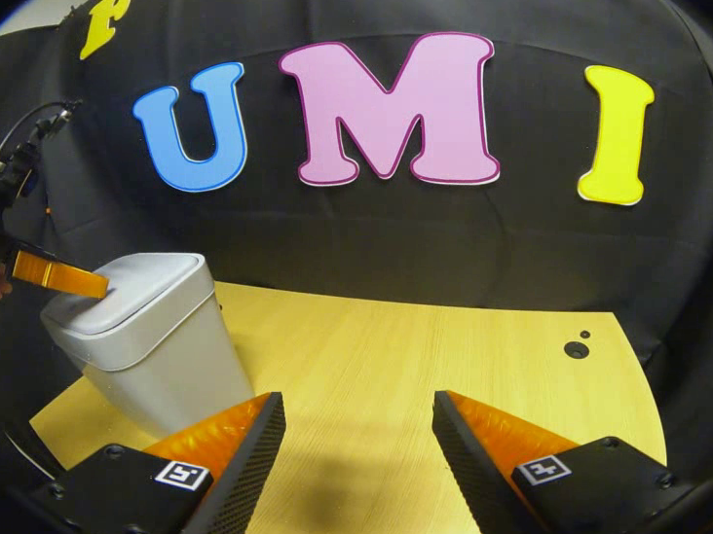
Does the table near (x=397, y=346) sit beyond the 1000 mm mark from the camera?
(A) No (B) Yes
(A)
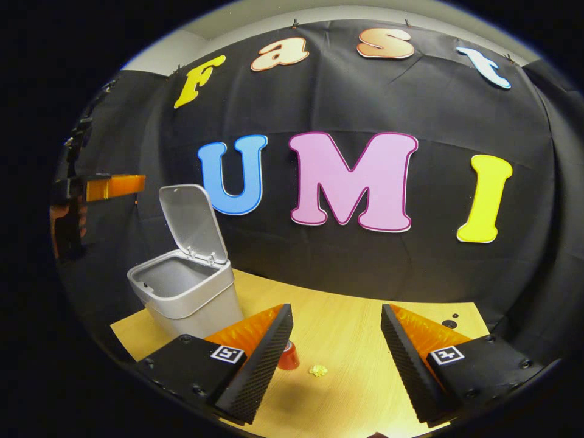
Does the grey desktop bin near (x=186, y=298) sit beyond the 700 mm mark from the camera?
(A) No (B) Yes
(A)
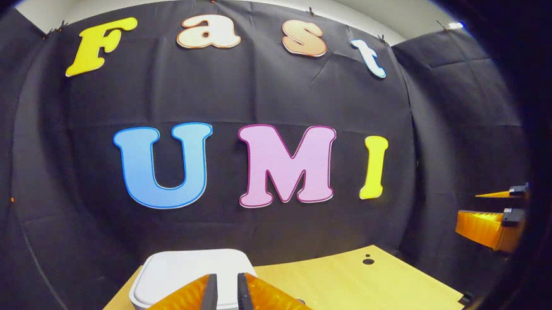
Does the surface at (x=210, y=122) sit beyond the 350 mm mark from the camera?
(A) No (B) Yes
(B)
